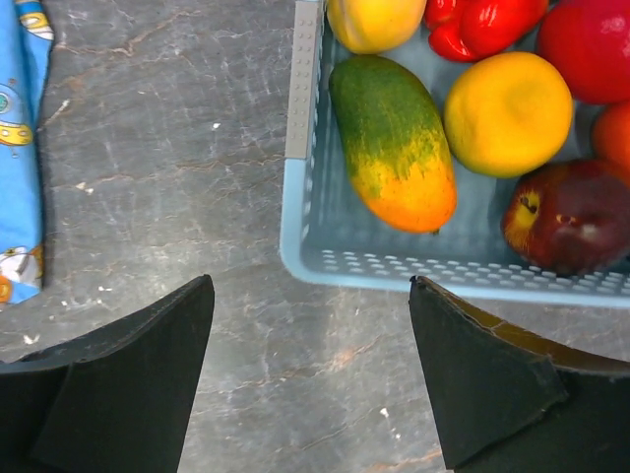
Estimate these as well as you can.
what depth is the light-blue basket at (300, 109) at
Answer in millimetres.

198 millimetres, roughly.

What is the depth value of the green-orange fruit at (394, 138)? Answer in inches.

Somewhere near 8.9 inches.

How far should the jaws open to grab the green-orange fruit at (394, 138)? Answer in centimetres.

Just about 6.2 centimetres.

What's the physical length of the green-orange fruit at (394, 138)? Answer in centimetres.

It's 11.3 centimetres long.

